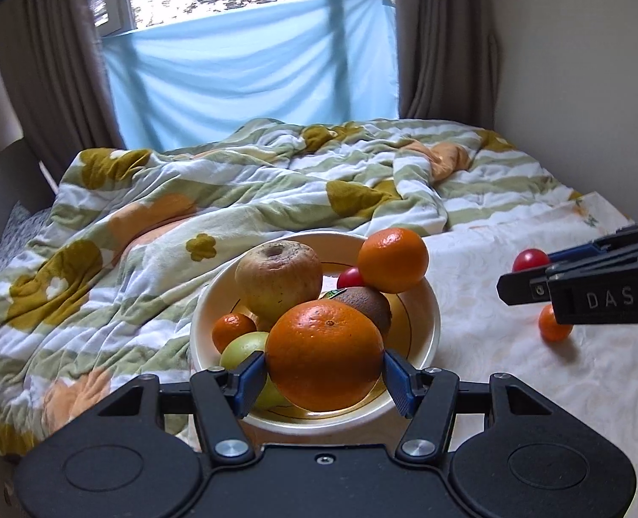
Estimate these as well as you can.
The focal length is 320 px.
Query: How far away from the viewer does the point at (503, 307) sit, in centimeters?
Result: approx. 26.0 cm
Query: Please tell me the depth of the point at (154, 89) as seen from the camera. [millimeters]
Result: approx. 1123 mm
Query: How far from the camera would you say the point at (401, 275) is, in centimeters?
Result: approx. 22.7 cm
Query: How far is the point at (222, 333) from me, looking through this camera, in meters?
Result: approx. 0.225 m
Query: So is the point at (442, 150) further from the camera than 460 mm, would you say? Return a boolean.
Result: true
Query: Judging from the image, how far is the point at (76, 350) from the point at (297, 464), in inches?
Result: approx. 26.2 in
